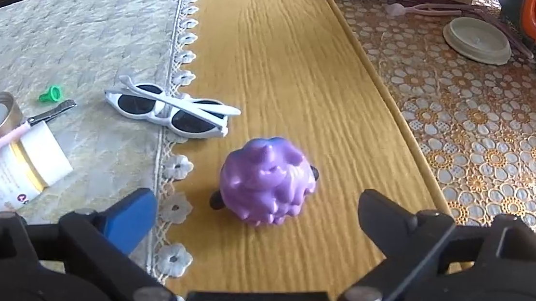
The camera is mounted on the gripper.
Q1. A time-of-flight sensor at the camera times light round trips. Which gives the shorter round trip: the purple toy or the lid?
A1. the purple toy

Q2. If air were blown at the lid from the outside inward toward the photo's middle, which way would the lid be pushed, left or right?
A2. left

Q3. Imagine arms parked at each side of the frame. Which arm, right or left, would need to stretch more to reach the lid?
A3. left

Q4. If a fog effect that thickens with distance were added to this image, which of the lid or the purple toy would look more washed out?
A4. the lid

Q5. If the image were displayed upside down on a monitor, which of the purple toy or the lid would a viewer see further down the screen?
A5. the lid

